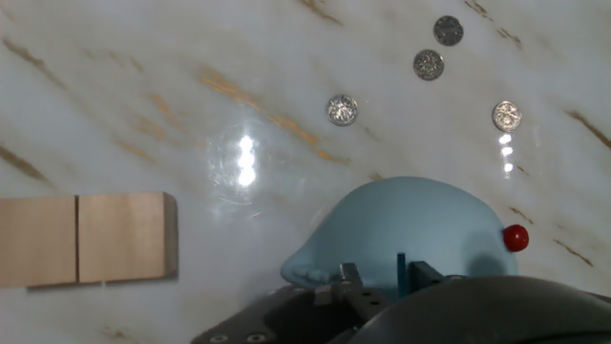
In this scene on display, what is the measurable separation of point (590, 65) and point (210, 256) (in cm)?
34.7

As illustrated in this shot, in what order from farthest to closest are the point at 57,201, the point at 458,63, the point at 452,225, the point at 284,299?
the point at 458,63, the point at 57,201, the point at 452,225, the point at 284,299

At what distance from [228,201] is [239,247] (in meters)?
0.034

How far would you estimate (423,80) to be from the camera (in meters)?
0.343

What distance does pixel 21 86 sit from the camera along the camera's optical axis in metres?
0.300

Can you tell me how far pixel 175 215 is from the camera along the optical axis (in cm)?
29.5

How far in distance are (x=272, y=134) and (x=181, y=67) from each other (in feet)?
0.269

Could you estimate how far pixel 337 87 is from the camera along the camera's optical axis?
333 mm

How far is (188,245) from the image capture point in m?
0.304

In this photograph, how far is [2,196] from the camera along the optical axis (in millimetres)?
290

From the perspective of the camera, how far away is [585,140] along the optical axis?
0.357m

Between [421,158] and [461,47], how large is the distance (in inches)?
3.86

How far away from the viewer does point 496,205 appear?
13.41 inches

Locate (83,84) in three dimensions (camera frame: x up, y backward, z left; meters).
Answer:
(0.063, -0.306, 0.161)

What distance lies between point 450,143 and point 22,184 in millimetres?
310

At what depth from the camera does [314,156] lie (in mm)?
324

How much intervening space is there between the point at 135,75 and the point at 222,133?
7.5 centimetres

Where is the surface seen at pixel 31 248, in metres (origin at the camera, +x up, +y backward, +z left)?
(-0.042, -0.244, 0.158)

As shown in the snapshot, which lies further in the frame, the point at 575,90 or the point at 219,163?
the point at 575,90

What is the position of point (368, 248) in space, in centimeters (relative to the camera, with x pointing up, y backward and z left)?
(-3.8, -21.9, -2.9)

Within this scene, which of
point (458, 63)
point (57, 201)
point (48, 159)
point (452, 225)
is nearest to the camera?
point (452, 225)

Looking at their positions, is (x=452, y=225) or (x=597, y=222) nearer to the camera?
(x=452, y=225)

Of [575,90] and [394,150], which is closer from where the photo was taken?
[394,150]
